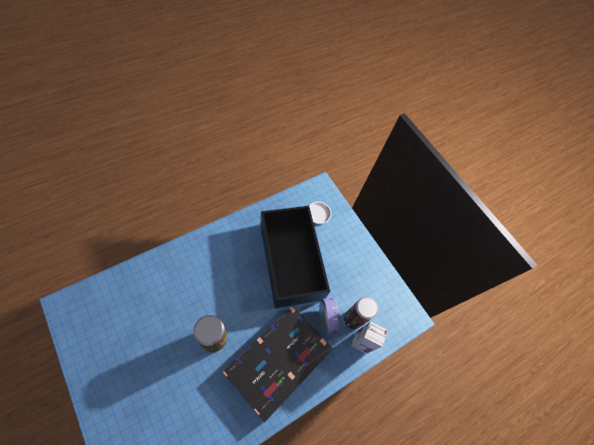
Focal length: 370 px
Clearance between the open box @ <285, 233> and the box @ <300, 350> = 0.8 cm
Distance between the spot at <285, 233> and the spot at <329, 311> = 27.5 cm
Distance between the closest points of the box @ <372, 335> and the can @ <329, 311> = 4.9 cm
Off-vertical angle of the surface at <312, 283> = 89 deg
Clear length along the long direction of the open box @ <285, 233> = 23.5 cm
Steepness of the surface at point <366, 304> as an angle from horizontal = 0 deg
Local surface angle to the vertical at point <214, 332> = 89 deg
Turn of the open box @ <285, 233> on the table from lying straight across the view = 78 deg
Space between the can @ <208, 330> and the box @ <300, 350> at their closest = 4.6 cm
